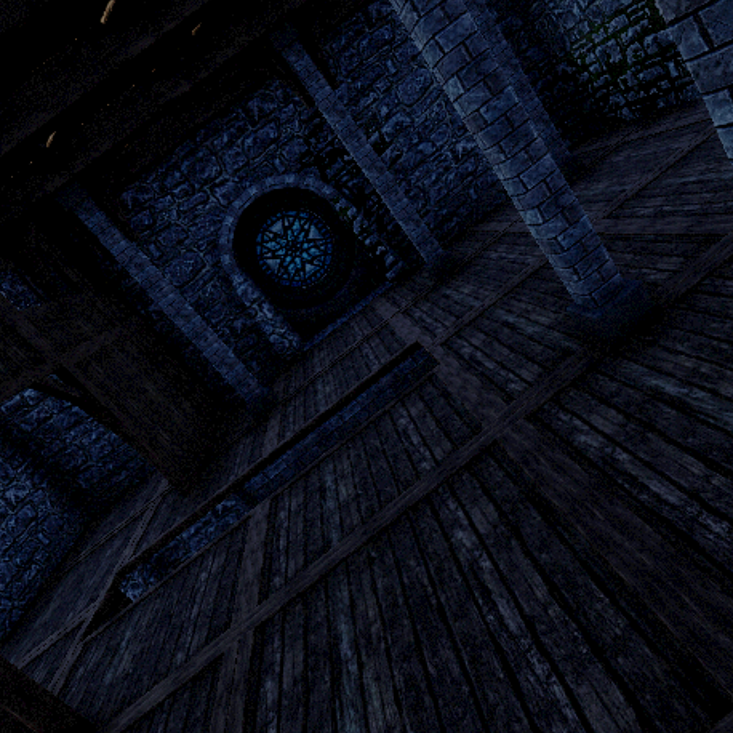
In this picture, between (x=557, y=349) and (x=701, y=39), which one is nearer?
(x=701, y=39)

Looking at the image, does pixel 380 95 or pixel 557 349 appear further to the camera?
pixel 380 95

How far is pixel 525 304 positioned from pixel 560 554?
404cm

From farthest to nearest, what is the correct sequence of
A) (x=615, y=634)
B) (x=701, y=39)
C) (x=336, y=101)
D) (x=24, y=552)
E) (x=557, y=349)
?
1. (x=24, y=552)
2. (x=336, y=101)
3. (x=557, y=349)
4. (x=615, y=634)
5. (x=701, y=39)

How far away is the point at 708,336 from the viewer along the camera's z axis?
377 cm

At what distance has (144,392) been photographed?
10138mm

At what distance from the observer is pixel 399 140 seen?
12181mm

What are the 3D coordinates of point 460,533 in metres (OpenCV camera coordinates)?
(0.72, 1.26, 3.92)

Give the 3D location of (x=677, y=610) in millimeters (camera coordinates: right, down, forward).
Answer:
(1486, 1155, 2395)

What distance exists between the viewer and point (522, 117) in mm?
3911

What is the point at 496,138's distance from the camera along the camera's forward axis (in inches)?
155

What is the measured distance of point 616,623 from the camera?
2583mm

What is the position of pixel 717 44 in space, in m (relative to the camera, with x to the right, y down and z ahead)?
(1.29, -1.19, 1.73)

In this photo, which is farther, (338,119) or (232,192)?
(232,192)

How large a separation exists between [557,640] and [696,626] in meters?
0.71

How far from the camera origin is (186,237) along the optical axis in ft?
40.2

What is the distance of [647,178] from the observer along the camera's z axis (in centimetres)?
727

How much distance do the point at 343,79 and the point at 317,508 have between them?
400 inches

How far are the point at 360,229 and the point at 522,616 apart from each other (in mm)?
10603

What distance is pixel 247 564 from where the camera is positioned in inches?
228

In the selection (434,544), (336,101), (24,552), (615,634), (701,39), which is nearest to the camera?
(701,39)

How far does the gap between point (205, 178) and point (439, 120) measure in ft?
18.9

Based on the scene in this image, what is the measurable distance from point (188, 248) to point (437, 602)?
429 inches
